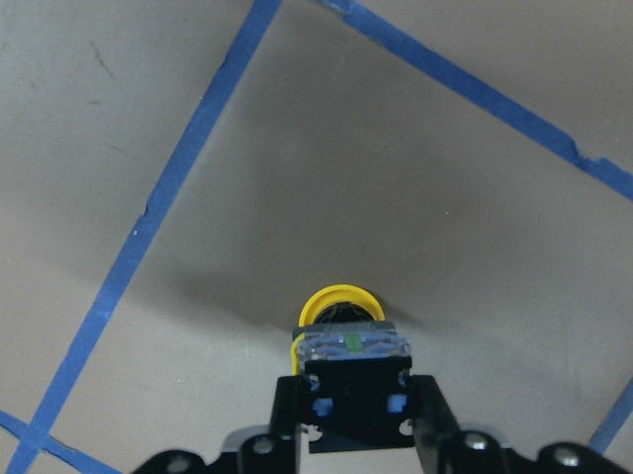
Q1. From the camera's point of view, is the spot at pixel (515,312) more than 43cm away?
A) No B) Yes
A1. A

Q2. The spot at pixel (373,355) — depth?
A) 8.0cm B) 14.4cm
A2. B

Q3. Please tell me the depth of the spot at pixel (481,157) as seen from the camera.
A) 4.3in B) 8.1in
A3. B

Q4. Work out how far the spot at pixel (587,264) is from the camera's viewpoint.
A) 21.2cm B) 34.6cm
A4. A

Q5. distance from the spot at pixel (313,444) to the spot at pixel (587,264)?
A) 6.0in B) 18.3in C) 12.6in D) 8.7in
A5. A

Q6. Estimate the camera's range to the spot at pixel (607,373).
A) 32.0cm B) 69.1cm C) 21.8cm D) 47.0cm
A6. C

